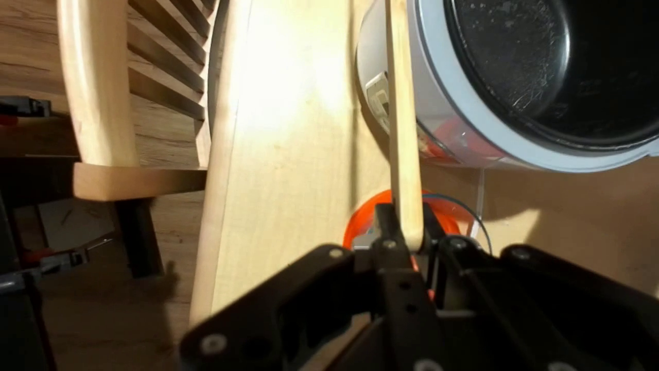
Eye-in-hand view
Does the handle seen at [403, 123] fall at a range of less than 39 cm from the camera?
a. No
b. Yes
b
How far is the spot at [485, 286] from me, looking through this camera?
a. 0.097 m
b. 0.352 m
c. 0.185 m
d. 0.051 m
a
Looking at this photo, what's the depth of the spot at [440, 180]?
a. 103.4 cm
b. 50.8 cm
b
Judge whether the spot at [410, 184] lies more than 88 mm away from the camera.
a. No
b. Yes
b
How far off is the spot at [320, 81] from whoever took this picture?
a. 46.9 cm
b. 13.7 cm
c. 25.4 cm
a
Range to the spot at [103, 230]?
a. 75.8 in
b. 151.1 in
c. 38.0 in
c
